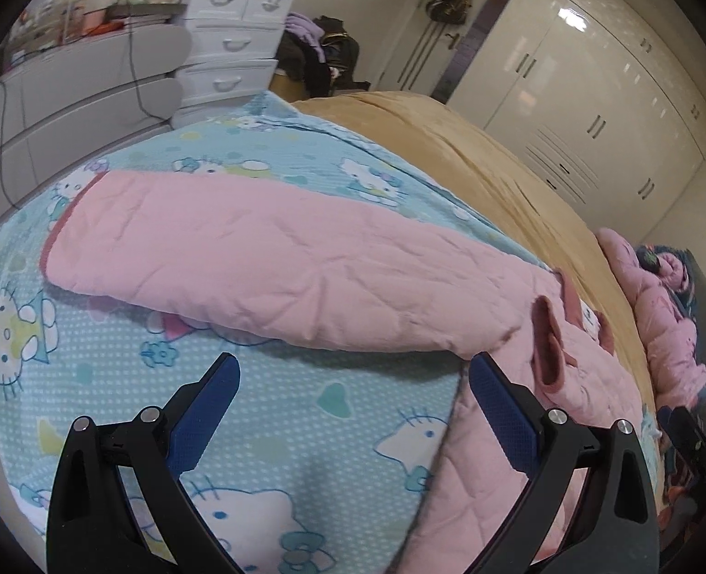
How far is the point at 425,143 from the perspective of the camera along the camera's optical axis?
606 millimetres

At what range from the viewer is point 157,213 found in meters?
0.18

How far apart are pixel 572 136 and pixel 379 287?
2624 millimetres

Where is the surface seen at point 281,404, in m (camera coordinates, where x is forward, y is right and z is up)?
(0.174, -0.048, -0.079)

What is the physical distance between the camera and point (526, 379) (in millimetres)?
252

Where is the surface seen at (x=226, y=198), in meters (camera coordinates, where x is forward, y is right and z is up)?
(0.215, -0.108, 0.075)

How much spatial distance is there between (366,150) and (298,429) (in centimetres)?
41.5

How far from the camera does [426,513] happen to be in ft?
0.48

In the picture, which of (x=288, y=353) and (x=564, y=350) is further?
(x=564, y=350)

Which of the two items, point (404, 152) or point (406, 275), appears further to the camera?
point (404, 152)

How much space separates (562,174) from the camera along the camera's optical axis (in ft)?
6.04

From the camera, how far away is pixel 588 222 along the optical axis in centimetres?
193.7

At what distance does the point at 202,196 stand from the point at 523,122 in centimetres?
256.5

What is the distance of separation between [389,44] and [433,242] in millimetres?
3168

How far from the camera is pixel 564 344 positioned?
287 mm

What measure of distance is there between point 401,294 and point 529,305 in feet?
0.76

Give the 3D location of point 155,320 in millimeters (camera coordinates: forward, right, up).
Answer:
(166, -142, -25)

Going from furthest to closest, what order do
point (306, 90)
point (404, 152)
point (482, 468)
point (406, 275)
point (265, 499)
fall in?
point (306, 90)
point (404, 152)
point (406, 275)
point (482, 468)
point (265, 499)

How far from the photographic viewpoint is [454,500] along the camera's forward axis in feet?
0.48

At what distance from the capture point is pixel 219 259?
0.591 ft

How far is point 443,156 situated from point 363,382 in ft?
1.94

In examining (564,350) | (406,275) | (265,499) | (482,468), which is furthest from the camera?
(564,350)
